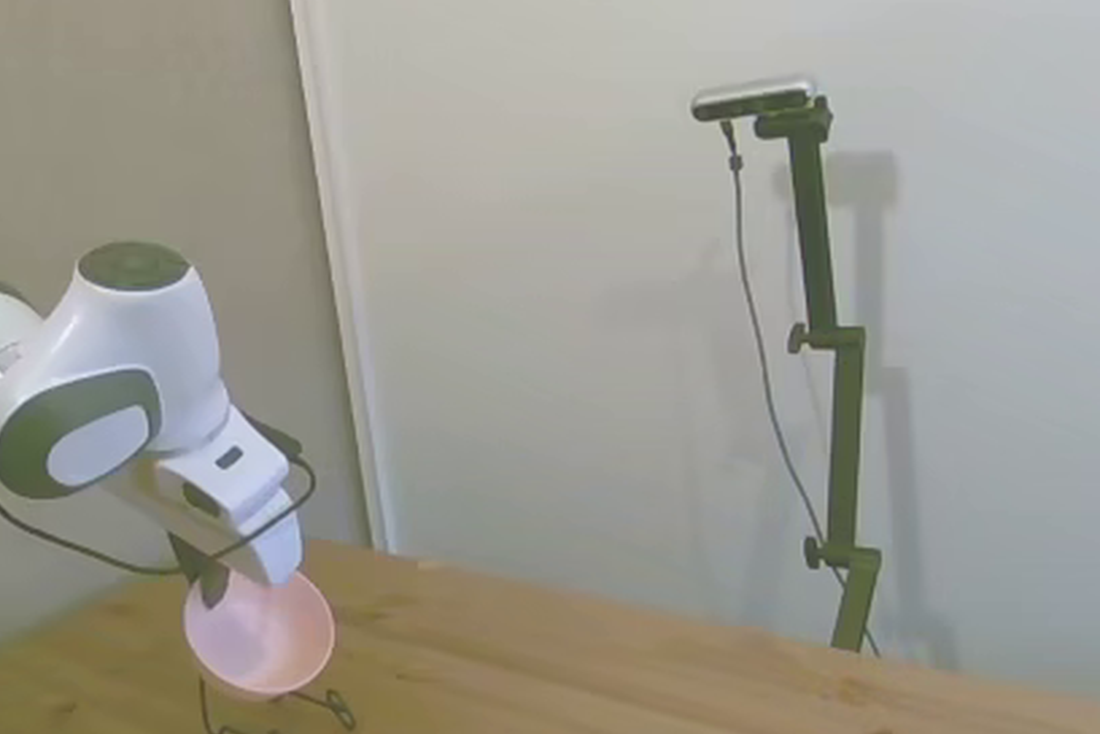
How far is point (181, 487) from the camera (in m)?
0.742
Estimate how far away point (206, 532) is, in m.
0.801
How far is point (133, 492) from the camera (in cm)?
83.9
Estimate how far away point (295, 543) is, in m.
0.789
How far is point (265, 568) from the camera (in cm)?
77.0
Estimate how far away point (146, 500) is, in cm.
83.3
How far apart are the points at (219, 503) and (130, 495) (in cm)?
14.7
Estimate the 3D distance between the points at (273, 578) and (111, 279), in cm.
25.4
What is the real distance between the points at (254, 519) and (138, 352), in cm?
15.4
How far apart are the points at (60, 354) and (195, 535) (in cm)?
21.9
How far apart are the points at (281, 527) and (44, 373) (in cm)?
21.1
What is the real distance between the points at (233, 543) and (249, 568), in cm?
2.3
